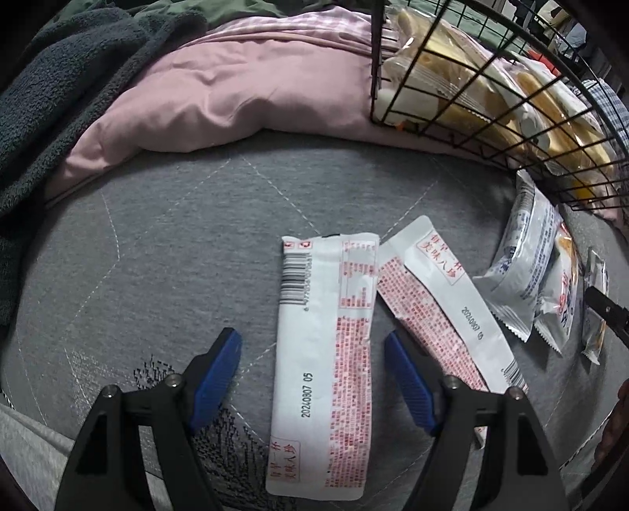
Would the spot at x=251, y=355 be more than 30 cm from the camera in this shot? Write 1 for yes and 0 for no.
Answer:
0
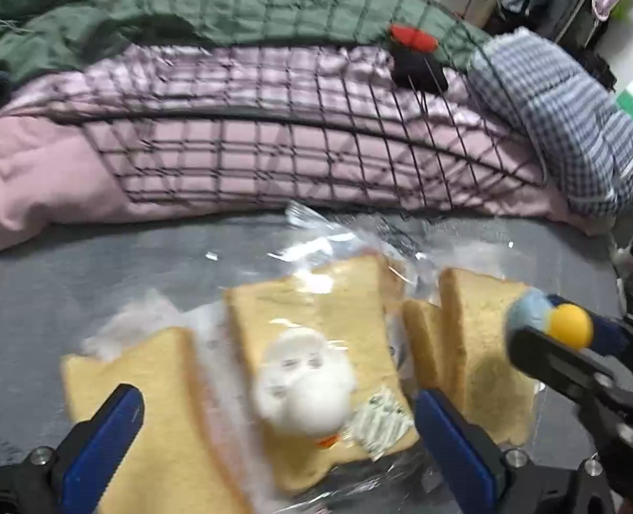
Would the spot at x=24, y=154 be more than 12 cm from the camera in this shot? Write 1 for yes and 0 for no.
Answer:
1
